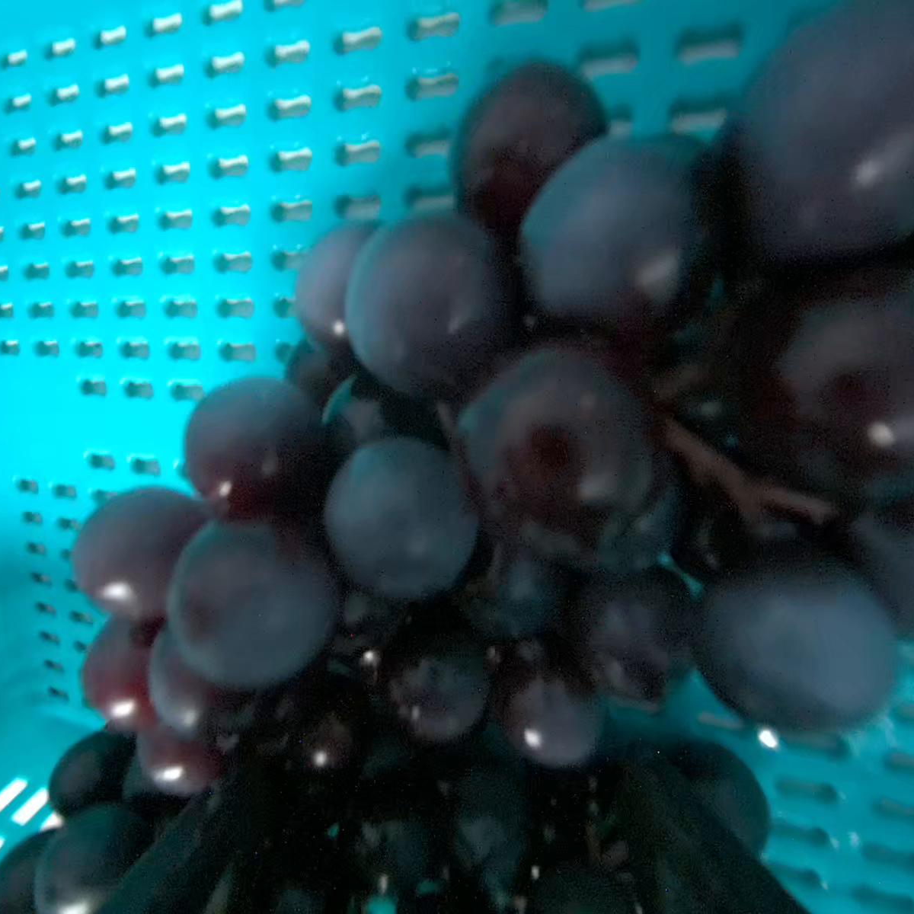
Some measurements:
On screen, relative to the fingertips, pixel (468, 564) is higher.
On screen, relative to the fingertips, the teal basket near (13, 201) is higher.
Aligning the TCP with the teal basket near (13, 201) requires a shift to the left.
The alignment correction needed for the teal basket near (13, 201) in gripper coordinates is 10.3 centimetres left and 8.7 centimetres up.
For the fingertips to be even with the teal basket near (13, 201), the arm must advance 7.8 centimetres.
